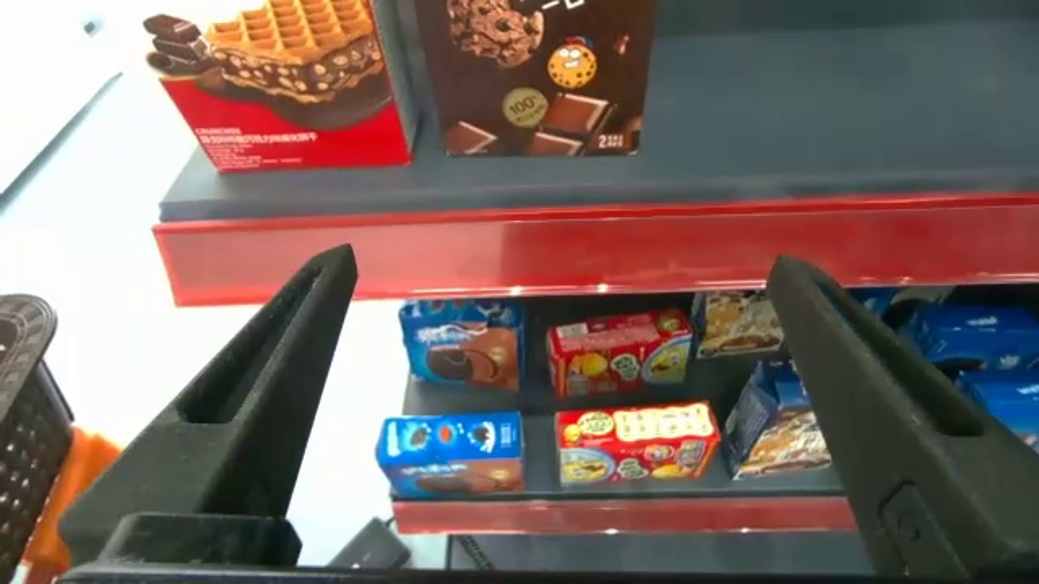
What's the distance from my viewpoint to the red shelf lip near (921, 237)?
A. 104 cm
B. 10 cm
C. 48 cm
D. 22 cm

D. 22 cm

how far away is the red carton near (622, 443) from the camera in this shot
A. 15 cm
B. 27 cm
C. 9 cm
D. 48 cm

D. 48 cm

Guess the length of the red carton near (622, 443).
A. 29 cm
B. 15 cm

B. 15 cm

